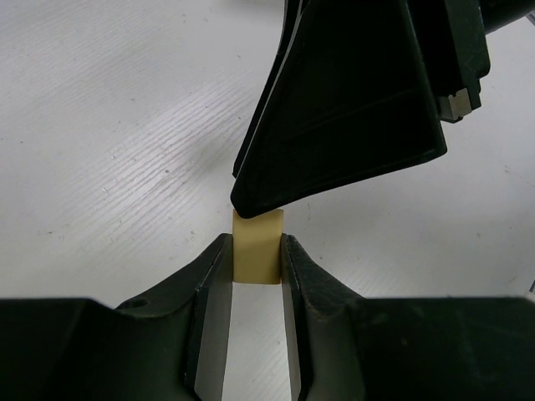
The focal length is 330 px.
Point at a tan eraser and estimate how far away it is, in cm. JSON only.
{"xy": [257, 234], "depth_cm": 14.1}
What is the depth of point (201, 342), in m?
0.079
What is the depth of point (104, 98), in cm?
24.7
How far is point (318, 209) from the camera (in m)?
0.275
